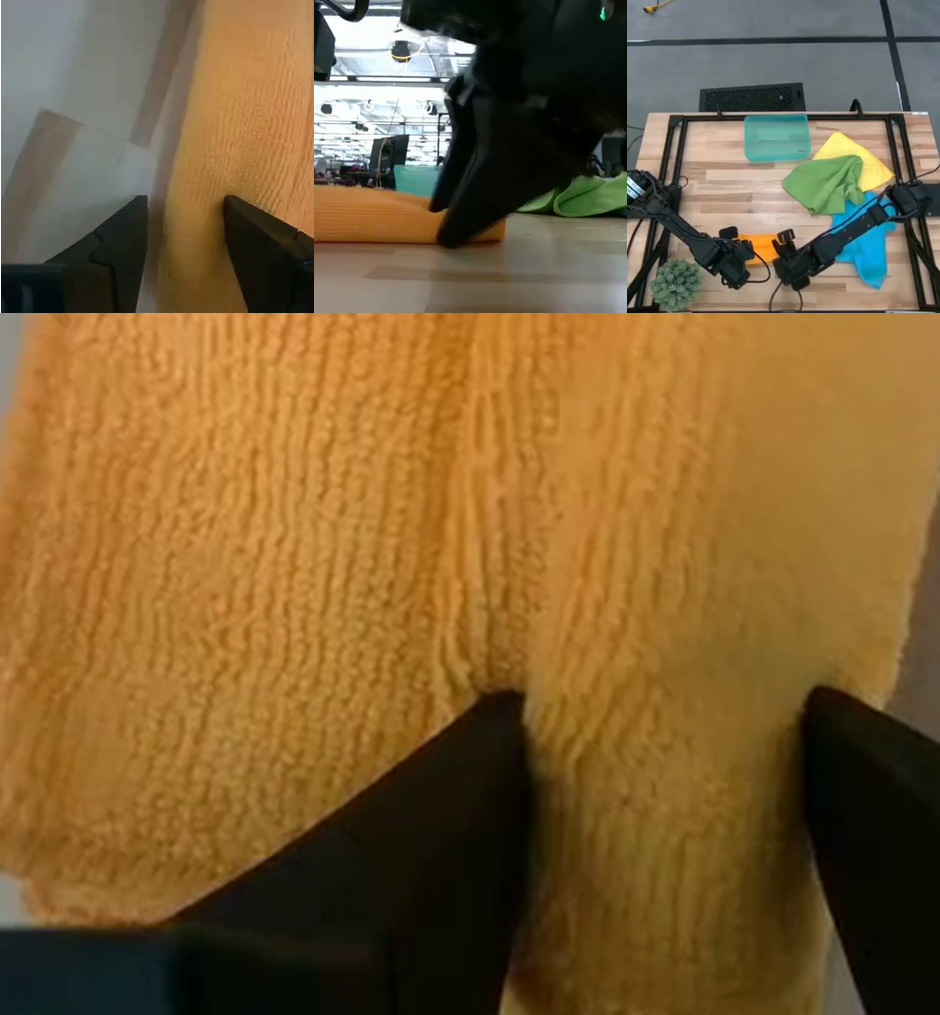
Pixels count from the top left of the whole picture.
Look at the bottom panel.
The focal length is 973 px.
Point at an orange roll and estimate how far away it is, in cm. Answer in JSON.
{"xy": [657, 667], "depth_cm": 9.2}
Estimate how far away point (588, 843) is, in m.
0.09
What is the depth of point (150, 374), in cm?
10.6
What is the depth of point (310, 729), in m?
0.11
